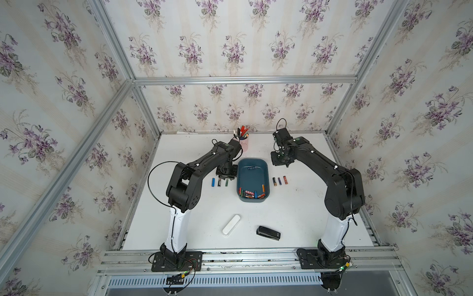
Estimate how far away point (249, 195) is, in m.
0.929
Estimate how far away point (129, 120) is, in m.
0.953
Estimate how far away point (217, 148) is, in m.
0.684
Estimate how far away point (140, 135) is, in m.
1.072
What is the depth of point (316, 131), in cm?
127.9
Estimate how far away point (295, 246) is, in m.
0.789
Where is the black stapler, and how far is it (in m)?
(261, 230), 0.791 m
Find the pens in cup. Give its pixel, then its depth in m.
(242, 133), 1.086 m
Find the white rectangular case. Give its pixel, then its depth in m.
(227, 229), 0.796 m
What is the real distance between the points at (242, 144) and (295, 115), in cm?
41.8
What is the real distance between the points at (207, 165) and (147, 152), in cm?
72.0
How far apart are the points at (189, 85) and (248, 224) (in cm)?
79.9
